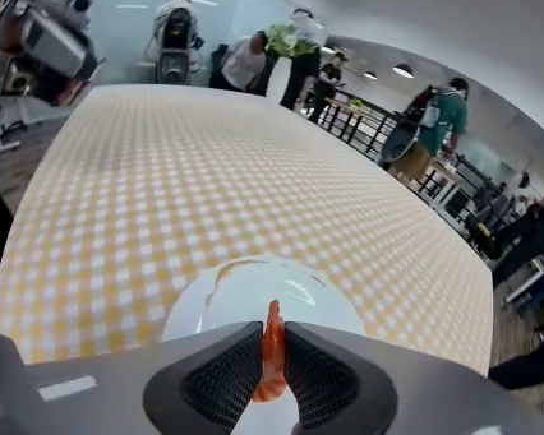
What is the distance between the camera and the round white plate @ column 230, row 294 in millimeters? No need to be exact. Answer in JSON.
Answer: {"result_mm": 157}
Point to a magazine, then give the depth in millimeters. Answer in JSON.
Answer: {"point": null, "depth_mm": null}
